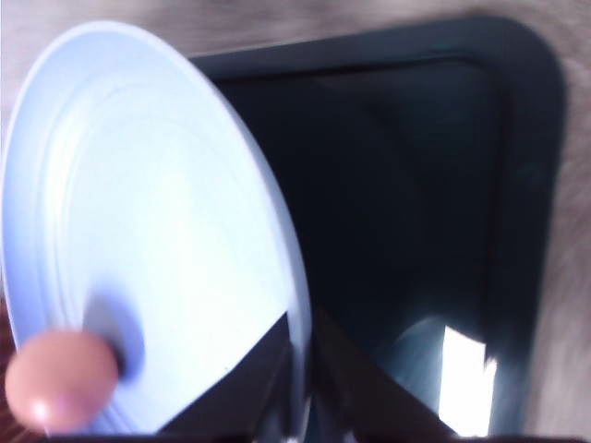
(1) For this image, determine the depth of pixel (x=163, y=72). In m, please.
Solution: roughly 0.139m
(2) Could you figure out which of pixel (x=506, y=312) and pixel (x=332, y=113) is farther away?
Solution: pixel (x=332, y=113)
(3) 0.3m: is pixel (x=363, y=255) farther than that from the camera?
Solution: nope
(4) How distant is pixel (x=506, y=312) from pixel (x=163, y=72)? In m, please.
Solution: roughly 0.127m
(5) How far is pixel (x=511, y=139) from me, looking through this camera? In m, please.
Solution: roughly 0.106m
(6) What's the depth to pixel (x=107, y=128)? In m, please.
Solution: roughly 0.174m
